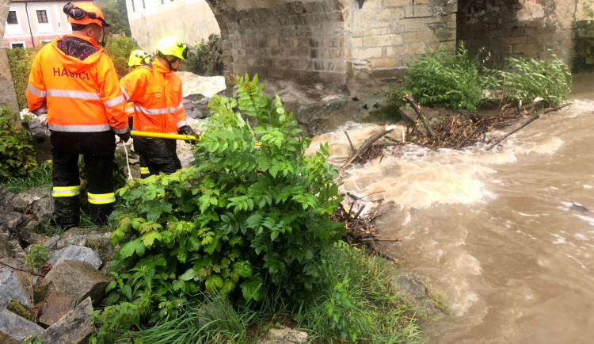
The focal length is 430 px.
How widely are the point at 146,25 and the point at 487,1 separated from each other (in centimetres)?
2067

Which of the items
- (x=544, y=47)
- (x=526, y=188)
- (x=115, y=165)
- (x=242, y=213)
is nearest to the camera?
(x=242, y=213)

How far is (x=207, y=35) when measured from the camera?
19859 millimetres

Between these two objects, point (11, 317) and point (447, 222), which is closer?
point (11, 317)

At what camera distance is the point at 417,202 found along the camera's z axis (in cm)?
510

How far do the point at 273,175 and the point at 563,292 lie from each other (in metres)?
2.53

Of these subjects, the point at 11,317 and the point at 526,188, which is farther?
the point at 526,188

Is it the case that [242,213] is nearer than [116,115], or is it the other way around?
[242,213]

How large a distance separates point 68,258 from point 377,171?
14.3 feet

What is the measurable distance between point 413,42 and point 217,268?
706 centimetres

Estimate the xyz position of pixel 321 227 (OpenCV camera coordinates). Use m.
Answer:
(0.14, 0.31, 2.43)

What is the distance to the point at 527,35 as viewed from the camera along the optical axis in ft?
34.3

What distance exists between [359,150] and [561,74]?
3.96m

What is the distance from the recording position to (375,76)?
8.54 m

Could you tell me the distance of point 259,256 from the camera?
8.71ft

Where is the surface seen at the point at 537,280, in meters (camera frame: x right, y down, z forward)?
(1.92, 0.86, 3.46)

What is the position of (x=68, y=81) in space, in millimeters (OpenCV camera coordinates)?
(-1847, -733, 3510)

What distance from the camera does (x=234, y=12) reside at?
427 inches

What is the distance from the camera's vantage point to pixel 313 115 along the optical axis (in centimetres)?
870

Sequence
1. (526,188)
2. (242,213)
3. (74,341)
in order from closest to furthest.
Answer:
1. (74,341)
2. (242,213)
3. (526,188)

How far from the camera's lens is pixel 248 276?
2465 mm

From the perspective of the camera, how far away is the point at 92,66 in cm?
353

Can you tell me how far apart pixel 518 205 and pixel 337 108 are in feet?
14.8
